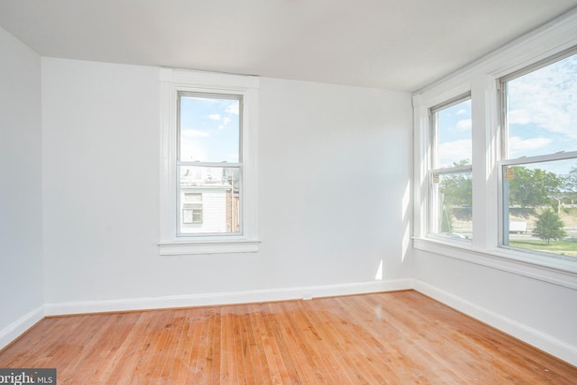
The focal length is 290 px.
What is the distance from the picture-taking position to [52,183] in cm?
294

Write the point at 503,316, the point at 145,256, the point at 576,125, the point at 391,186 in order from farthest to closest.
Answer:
the point at 391,186
the point at 145,256
the point at 503,316
the point at 576,125

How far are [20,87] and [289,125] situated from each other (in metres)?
2.59

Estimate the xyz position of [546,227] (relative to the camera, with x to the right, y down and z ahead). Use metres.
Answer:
(2.19, 0.29, 2.42)

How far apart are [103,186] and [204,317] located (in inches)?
67.5

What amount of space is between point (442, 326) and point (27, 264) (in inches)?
155

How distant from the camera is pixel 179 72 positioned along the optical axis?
3.17 m

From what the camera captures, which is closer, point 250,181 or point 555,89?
point 555,89

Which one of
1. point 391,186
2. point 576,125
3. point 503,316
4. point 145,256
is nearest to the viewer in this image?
point 576,125

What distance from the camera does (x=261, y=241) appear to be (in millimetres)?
3392

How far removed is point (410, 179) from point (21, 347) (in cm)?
437

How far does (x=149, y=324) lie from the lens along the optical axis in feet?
9.20

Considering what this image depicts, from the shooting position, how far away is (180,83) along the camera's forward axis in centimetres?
319

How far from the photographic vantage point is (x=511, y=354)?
228cm

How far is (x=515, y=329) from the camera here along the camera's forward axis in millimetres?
2527

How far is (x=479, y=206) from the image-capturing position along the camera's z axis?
293 centimetres

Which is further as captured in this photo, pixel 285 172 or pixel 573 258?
pixel 285 172

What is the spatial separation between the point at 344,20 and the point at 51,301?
3.83m

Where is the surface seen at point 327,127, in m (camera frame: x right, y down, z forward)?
(0.49, -0.81, 3.59)

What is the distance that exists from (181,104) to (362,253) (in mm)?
2856

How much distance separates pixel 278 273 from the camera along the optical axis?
135 inches

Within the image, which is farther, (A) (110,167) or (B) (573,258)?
(A) (110,167)

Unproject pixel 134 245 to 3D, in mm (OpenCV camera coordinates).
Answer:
(-1644, 569, 3103)
